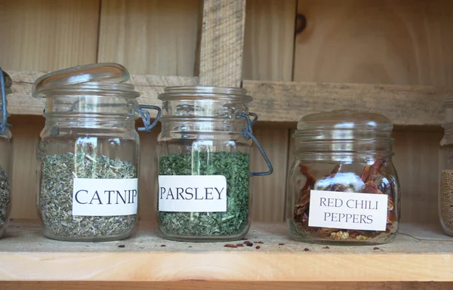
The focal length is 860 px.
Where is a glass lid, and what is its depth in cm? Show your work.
Location: (81, 77)
Edge pixels: (32, 86), (127, 70)
Size in pixels = √((127 − 32)² + (86 − 70)²) = 96 px
Real size ≈ 7.9 cm
Depth = focal length × real size ÷ size in pixels = 860 × 7.9 ÷ 96 = 70.8 cm
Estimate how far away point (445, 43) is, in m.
0.895
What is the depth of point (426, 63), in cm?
89.4
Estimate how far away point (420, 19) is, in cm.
89.6
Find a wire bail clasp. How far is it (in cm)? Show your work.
Location: (254, 139)
Edge pixels: (243, 112), (266, 174)
Size in pixels = √((266 − 243)² + (174 − 112)²) = 66 px
Real size ≈ 5.8 cm
Depth = focal length × real size ÷ size in pixels = 860 × 5.8 ÷ 66 = 75.6 cm
